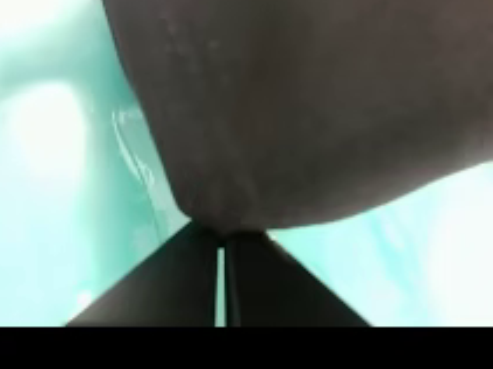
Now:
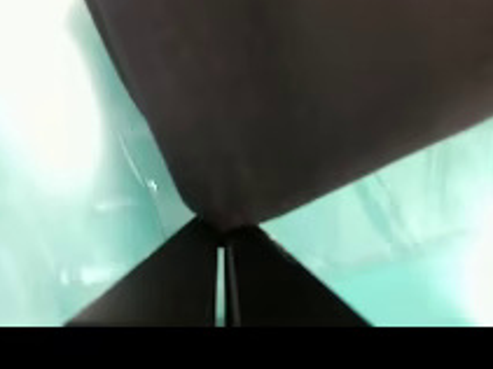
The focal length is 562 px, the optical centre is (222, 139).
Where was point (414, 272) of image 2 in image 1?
out of view
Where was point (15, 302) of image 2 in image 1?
out of view
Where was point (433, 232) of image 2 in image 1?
out of view
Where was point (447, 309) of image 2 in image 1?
out of view
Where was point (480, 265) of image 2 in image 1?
out of view
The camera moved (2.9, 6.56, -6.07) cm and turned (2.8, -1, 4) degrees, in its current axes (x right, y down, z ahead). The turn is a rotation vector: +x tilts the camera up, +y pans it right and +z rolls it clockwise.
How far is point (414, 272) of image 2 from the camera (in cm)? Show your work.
In image 1: out of view, so can't triangulate
Depth ≈ 38.8 cm
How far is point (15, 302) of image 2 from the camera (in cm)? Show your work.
In image 1: out of view, so can't triangulate
Depth ≈ 33.2 cm
